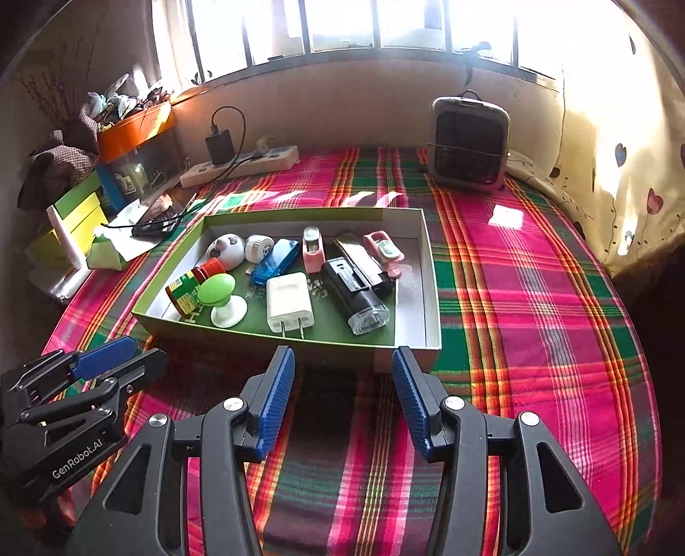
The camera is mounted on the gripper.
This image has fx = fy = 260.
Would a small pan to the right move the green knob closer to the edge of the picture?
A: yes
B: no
A
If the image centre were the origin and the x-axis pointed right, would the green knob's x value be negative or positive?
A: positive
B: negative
B
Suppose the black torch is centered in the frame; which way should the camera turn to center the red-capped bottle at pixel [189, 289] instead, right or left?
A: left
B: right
A
